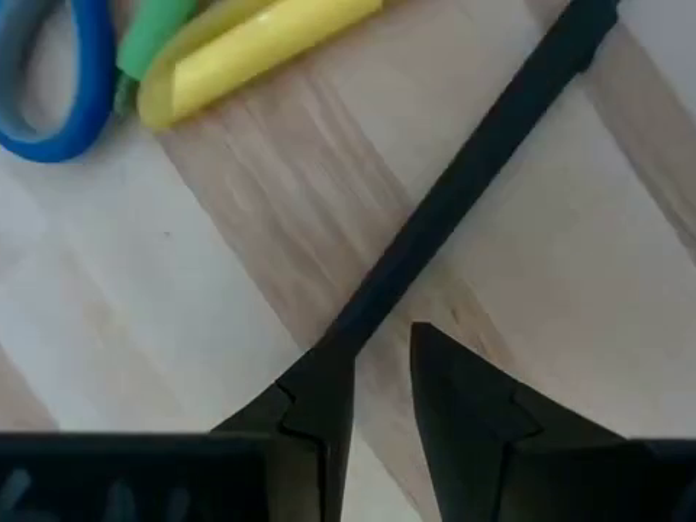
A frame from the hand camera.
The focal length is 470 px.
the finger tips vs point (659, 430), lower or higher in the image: Higher.
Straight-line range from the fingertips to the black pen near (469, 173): 1.7 inches.
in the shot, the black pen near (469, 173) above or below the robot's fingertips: Above.
